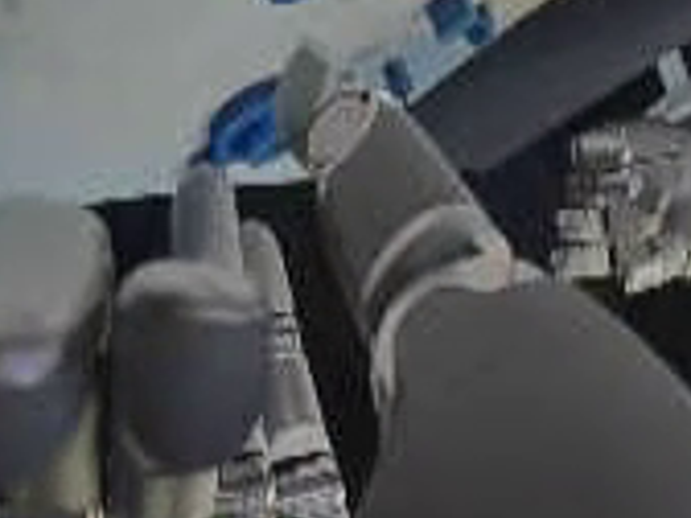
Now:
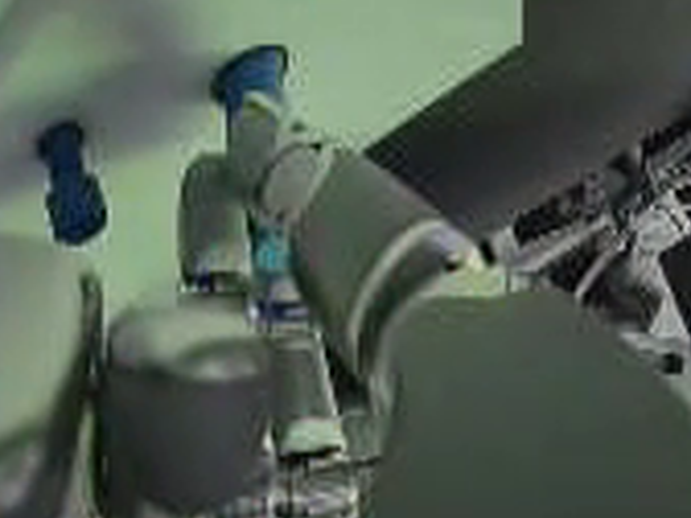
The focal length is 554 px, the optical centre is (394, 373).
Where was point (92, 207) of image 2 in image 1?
out of view
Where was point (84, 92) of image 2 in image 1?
out of view
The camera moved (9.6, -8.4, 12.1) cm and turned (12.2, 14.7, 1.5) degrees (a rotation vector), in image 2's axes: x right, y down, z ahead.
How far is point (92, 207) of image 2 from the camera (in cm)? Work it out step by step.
In image 1: out of view, so can't triangulate
Estimated depth: about 11.2 cm
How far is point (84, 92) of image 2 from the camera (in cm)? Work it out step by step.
In image 1: out of view, so can't triangulate
Estimated depth: about 10.8 cm
